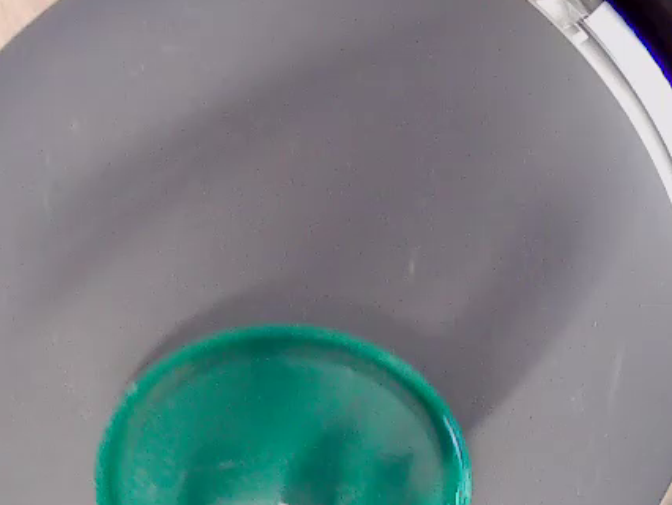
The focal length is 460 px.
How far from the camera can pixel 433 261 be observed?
0.323 ft

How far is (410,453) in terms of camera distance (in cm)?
8.7

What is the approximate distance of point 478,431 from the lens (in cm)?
9.3

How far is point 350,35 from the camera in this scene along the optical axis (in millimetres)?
107

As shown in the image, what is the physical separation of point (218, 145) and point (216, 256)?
0.085 feet

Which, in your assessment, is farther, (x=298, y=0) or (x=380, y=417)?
(x=298, y=0)

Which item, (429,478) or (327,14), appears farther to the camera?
(327,14)

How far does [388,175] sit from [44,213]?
3.31 inches

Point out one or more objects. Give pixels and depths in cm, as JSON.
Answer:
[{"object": "lid", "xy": [259, 417], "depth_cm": 8.4}]

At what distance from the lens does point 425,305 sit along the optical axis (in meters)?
0.096

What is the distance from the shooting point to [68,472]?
77 millimetres

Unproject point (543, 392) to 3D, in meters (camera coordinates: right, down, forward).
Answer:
(0.056, 0.034, 0.097)

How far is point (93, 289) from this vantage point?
0.087 meters

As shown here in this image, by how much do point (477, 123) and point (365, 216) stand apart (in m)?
0.044

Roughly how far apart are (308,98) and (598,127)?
11.0 cm

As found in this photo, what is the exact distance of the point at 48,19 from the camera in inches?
3.87

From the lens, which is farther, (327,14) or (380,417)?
(327,14)

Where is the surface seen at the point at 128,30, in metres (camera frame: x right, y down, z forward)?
(-0.059, -0.071, 0.100)
